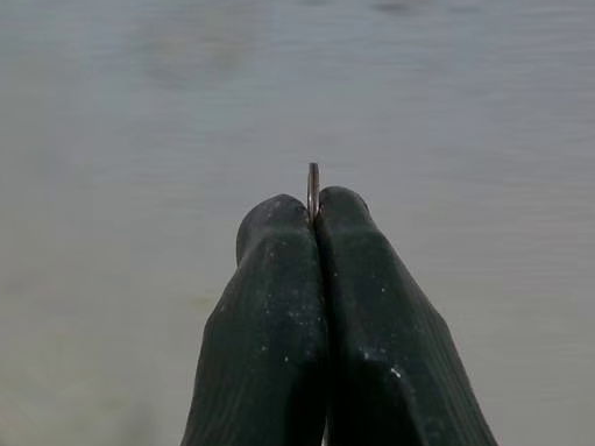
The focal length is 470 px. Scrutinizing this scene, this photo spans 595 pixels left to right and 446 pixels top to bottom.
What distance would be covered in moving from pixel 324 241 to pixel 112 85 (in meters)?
0.224

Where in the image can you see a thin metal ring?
(312, 179)

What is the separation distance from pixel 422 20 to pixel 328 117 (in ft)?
0.197

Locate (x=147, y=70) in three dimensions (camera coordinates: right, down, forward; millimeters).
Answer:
(-80, -82, 243)

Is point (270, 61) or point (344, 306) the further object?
point (270, 61)

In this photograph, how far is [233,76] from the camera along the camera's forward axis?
230 mm

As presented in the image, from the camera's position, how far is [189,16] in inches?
8.61

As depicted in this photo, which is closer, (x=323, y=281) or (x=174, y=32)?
(x=323, y=281)

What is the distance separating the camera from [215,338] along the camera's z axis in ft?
0.203

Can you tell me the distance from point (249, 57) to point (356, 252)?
0.175 m

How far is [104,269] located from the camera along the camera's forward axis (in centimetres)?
35.6

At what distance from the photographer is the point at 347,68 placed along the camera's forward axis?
0.208m

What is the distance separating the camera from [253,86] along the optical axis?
0.229 m

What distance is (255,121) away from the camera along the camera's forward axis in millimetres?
240

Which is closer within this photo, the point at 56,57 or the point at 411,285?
the point at 411,285

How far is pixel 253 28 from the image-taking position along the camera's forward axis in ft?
0.696

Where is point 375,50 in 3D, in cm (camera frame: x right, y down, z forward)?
(3.3, -7.4, 19.9)

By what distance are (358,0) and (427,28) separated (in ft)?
0.101
